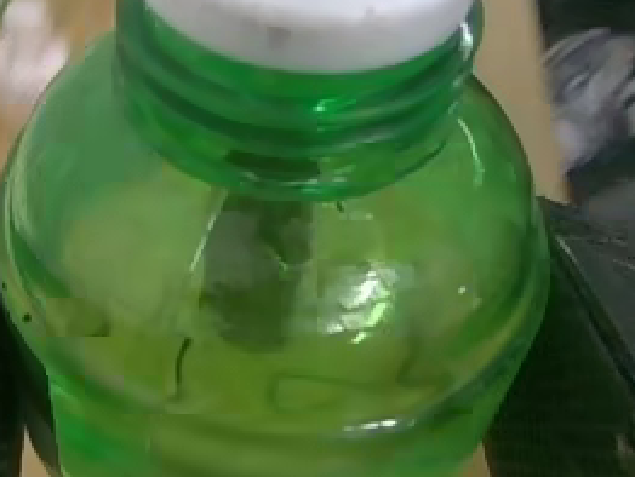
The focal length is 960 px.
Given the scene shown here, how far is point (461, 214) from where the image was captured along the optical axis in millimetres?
72

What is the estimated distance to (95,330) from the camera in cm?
6.7

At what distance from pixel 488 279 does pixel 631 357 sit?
0.42 inches

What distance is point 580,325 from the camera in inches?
2.97

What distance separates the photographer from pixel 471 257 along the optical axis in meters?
0.072

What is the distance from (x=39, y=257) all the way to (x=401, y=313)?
0.026 meters

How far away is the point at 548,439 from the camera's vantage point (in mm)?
80

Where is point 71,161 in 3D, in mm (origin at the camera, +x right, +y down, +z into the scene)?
(-18, -6, 69)

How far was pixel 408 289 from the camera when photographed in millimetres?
68

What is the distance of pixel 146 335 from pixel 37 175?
0.051 feet

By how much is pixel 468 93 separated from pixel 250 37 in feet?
0.083

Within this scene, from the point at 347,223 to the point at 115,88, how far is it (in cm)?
1.9

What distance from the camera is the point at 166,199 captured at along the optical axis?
6.6cm

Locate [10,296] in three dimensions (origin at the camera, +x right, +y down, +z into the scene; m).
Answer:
(-0.023, 0.004, 0.071)

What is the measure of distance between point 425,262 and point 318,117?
1.4cm

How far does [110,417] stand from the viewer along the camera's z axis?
0.223 feet

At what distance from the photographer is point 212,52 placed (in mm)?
58

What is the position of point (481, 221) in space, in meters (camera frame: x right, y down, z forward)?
(0.012, -0.001, 0.073)
